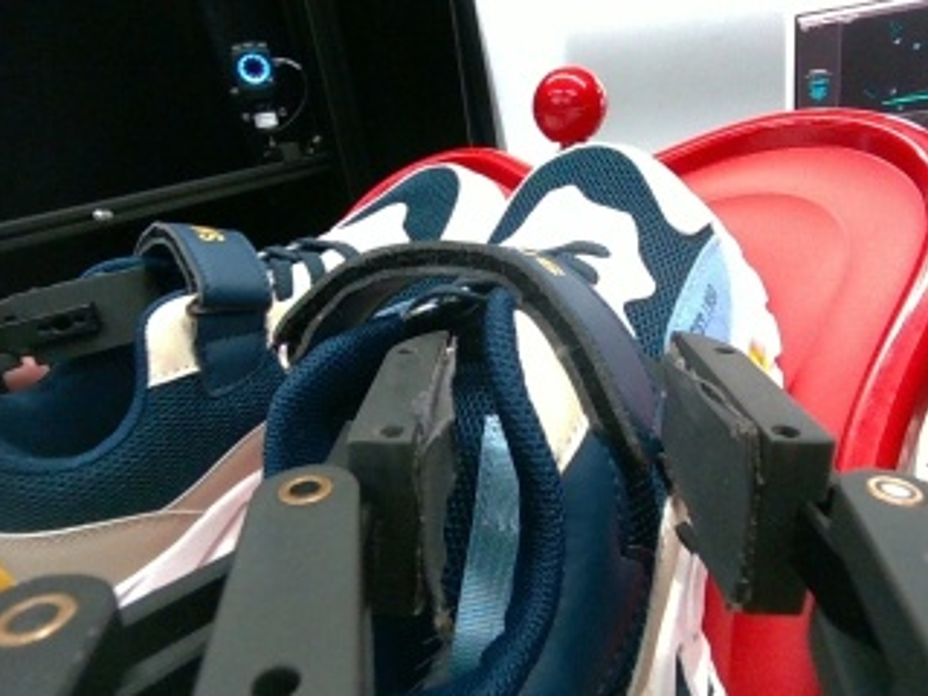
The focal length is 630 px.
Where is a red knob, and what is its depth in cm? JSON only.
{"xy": [569, 97], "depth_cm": 25.8}
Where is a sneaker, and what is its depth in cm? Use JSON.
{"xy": [73, 471], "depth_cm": 17.7}
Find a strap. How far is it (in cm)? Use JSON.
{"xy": [236, 274], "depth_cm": 20.2}
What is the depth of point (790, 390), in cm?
17.8
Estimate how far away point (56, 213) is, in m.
0.96
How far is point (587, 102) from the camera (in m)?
0.26
